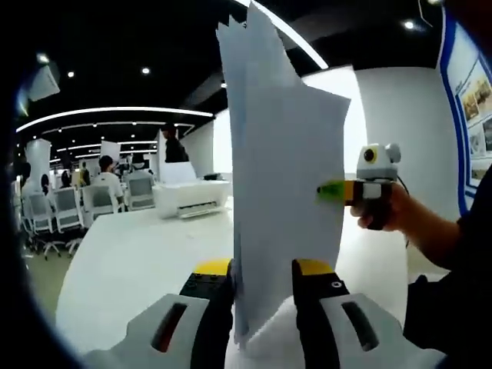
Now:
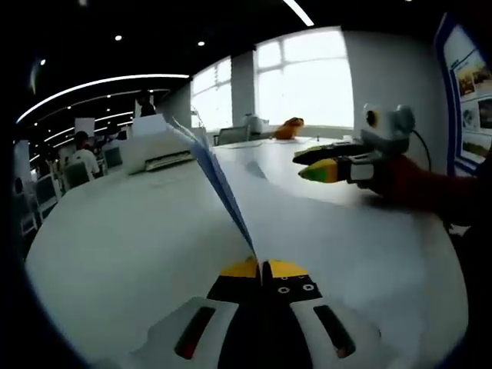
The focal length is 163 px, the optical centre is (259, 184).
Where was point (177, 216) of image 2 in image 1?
hidden
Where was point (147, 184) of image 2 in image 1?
[185, 233]
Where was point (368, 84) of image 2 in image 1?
[380, 123]
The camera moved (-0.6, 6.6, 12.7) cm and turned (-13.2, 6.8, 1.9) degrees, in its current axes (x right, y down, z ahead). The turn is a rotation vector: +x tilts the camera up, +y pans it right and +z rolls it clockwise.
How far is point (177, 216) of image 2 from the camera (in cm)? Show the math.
Same point in image 1: hidden, so can't triangulate
Depth by eye ≈ 21.8 cm
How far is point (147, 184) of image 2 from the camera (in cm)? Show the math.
Same point in image 1: (185, 233)
Lens distortion: too large to triangulate
Depth by eye ≈ 37.6 cm
